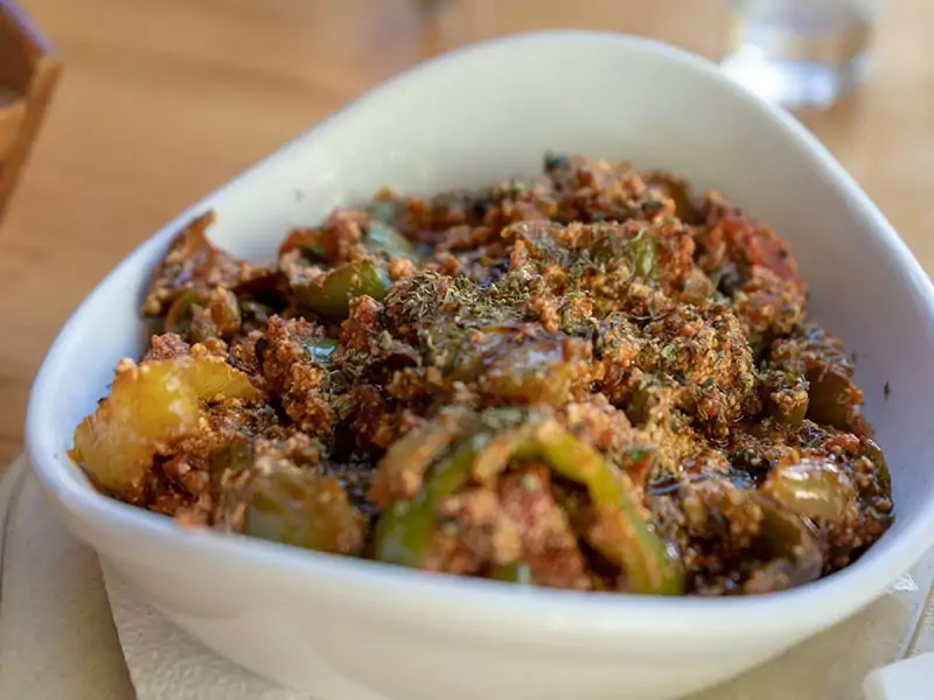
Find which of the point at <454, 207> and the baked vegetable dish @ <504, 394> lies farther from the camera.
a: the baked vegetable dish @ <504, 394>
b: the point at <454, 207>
b
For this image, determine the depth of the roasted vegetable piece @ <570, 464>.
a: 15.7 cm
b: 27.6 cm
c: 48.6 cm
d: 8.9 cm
b
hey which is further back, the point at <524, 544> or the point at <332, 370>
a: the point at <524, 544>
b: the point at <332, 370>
b
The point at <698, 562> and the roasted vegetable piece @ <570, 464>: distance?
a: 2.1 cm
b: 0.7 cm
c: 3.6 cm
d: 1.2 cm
c
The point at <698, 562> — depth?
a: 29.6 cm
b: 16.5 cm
a
